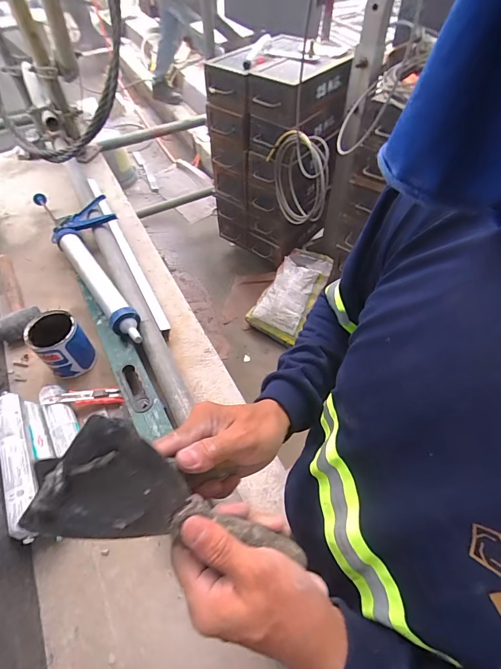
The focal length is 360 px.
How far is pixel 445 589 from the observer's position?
0.694 feet

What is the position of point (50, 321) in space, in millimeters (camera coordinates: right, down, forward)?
(-429, -28, 765)

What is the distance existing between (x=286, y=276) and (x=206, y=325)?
485 millimetres

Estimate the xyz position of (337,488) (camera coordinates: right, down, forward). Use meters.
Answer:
(0.075, 0.134, 0.310)

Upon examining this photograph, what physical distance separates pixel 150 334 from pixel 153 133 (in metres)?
1.404

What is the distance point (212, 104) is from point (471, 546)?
1.707 metres

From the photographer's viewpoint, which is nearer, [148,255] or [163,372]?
[163,372]

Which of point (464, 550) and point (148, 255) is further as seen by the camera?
point (148, 255)

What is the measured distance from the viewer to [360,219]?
1.389 meters

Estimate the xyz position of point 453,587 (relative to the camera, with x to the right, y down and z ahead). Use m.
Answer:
(0.118, 0.147, 0.208)

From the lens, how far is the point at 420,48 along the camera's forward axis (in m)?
1.287

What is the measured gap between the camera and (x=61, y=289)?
95.8cm

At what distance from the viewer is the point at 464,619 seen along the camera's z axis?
0.203m

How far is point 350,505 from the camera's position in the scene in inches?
11.33

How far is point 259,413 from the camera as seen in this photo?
330 millimetres

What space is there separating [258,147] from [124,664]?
156.8 centimetres

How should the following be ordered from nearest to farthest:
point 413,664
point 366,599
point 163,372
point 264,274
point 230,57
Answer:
1. point 413,664
2. point 366,599
3. point 163,372
4. point 230,57
5. point 264,274

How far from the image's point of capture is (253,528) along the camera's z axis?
269mm

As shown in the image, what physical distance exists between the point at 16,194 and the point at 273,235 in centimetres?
106.2

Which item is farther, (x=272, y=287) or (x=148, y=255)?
(x=272, y=287)

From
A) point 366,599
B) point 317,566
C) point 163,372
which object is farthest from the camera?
point 163,372

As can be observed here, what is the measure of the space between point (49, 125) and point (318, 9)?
1361mm

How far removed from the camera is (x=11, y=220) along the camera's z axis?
116.8 cm
